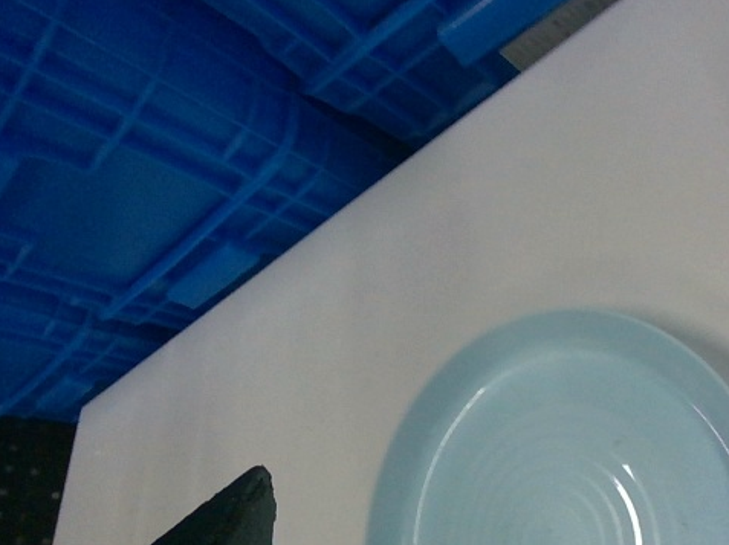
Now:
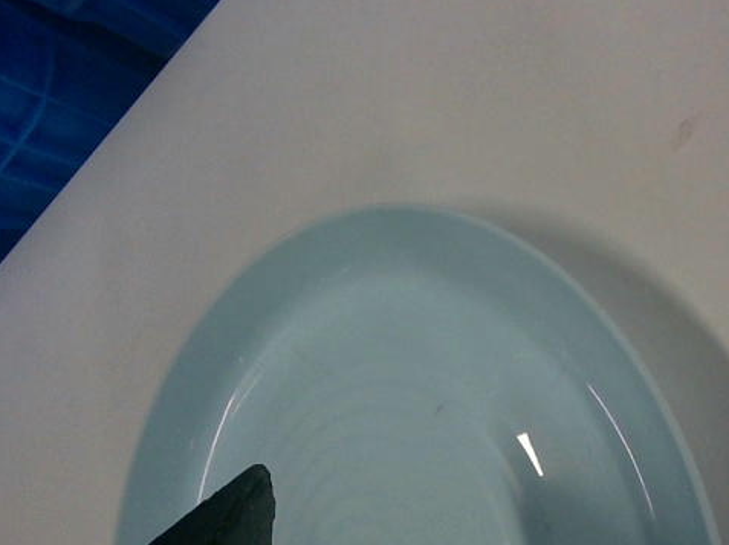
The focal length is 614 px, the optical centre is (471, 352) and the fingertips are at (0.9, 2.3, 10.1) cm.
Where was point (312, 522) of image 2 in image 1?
[517, 502]
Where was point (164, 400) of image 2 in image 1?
[417, 405]
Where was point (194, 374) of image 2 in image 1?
[439, 392]
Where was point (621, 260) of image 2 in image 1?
out of view
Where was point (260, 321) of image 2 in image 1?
[490, 364]
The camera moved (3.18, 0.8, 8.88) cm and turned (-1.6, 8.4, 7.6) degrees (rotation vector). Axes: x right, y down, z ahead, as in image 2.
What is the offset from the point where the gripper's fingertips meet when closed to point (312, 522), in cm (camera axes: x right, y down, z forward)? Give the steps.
In image 1: (517, 502)
Lens distortion: small
Without the rotation = (517, 502) rotated by (1.6, -8.4, -7.6) degrees = (445, 482)
Shift in x = 445 − 312 = 133 px
Pixels from centre = 445 − 471 = -26 px
Depth = (focal length × move right − pixels from centre × move ahead) ÷ shift = (614 × 3.18 − (-26) × 8.88) ÷ 133 = (1952.52 − (-230.88)) ÷ 133 = 2183.4 ÷ 133 = 16.4 cm
Right of the camera = (x − centre x) × depth ÷ focal length = (312 − 471) × 16.4 ÷ 614 = -4.2 cm
Down from the camera = (y − centre y) × depth ÷ focal length = (522 − 352) × 16.4 ÷ 614 = 4.5 cm
Offset = (right, down, depth) − fingertips = (-4.2, 4.5, 16.4) − (0.9, 2.3, 10.1) = (-5.1, 2.2, 6.3) cm
Would closing now pinch that exact spot? no
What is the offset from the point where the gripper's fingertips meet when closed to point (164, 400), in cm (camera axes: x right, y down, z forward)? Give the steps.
In image 1: (417, 405)
Lens distortion: small
Without the rotation = (417, 405) rotated by (1.6, -8.4, -7.6) degrees = (332, 402)
Shift in x = 332 − 164 = 168 px
Pixels from centre = 332 − 471 = -139 px
Depth = (focal length × move right − pixels from centre × move ahead) ÷ shift = (614 × 3.18 − (-139) × 8.88) ÷ 168 = (1952.52 − (-1234.32)) ÷ 168 = 3186.84 ÷ 168 = 19.0 cm
Right of the camera = (x − centre x) × depth ÷ focal length = (164 − 471) × 19.0 ÷ 614 = -9.5 cm
Down from the camera = (y − centre y) × depth ÷ focal length = (400 − 352) × 19.0 ÷ 614 = 1.5 cm
Offset = (right, down, depth) − fingertips = (-9.5, 1.5, 19.0) − (0.9, 2.3, 10.1) = (-10.4, -0.8, 8.9) cm
Would closing now pinch that exact spot? no
